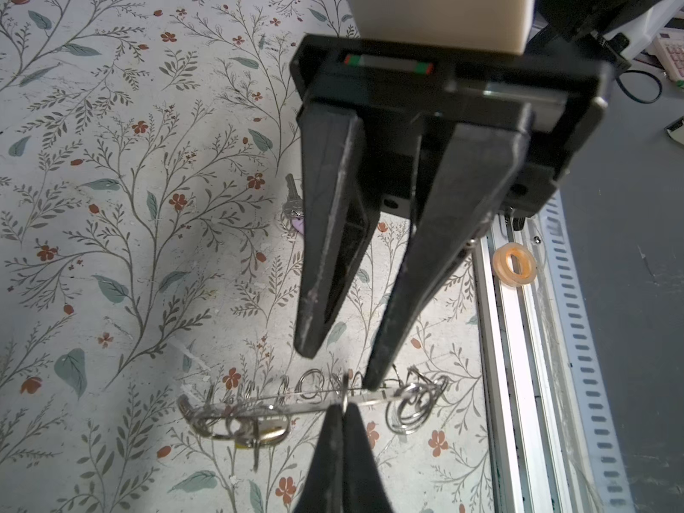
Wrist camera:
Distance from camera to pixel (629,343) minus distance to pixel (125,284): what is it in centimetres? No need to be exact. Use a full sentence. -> The extra depth of pixel (629,343) over pixel (125,284) is 9 cm.
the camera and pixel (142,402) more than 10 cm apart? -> Yes.
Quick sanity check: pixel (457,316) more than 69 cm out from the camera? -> No.
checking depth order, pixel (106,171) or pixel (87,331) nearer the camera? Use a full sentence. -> Between pixel (87,331) and pixel (106,171), the nearer to the camera turns out to be pixel (87,331).
